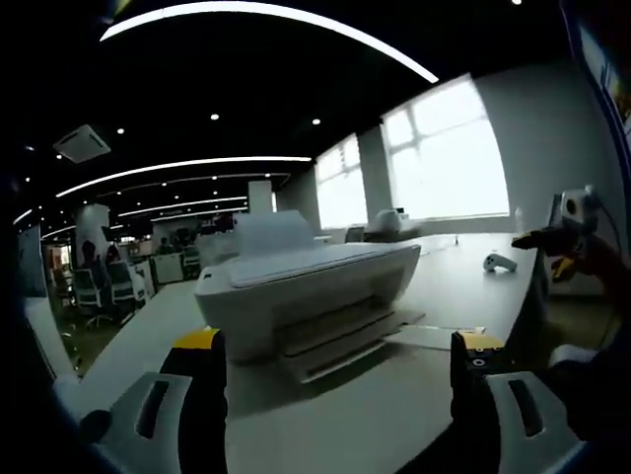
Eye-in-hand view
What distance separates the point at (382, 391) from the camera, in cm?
20.6cm
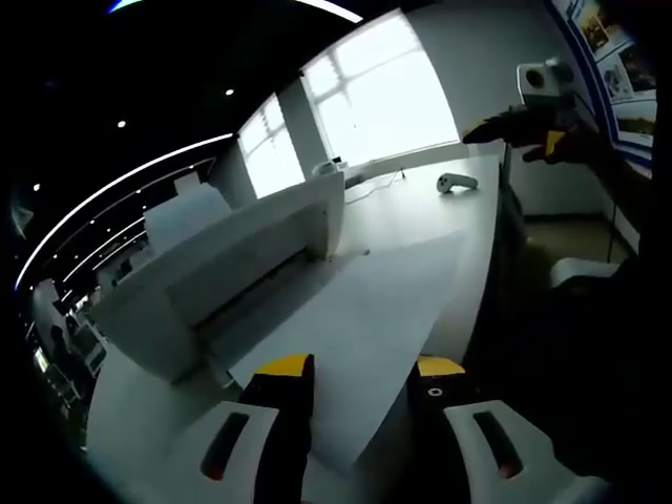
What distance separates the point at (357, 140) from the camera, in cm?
264.9cm
